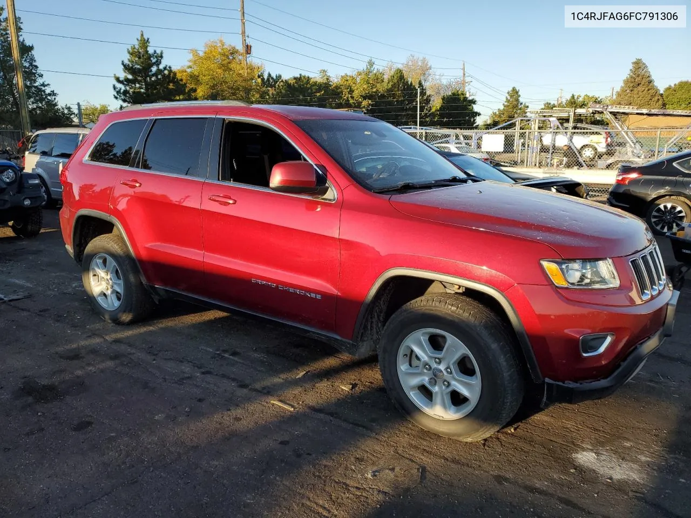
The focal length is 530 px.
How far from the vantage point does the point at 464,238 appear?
2.86 m

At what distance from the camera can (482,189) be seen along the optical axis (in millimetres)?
3666

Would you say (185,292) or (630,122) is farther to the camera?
(630,122)

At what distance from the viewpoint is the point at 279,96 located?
4900 centimetres

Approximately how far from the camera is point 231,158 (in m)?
4.05

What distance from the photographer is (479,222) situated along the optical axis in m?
2.92

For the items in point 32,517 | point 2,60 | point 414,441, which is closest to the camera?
point 32,517

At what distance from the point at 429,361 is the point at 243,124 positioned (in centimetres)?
225

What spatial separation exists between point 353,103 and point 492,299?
48.6 metres

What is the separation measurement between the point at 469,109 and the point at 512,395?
2076 inches

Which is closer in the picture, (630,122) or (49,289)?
(49,289)

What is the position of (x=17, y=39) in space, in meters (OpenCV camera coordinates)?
(-12.80, -8.56, 20.77)

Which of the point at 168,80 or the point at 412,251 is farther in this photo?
the point at 168,80

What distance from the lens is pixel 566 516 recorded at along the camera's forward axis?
8.10 feet

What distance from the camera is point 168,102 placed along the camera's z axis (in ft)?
15.3

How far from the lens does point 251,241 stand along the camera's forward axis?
3729mm

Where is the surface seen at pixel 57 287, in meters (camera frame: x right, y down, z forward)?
(-3.29, 0.33, 6.08)

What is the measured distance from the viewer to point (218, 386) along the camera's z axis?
374 centimetres

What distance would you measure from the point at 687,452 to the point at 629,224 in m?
1.33

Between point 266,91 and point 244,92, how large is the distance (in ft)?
11.9

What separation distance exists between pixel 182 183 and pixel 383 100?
48535 mm

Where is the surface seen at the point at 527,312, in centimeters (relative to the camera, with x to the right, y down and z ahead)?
(93, 27, 272)

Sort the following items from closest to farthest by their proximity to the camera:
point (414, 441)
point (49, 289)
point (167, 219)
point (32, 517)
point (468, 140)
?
point (32, 517) → point (414, 441) → point (167, 219) → point (49, 289) → point (468, 140)
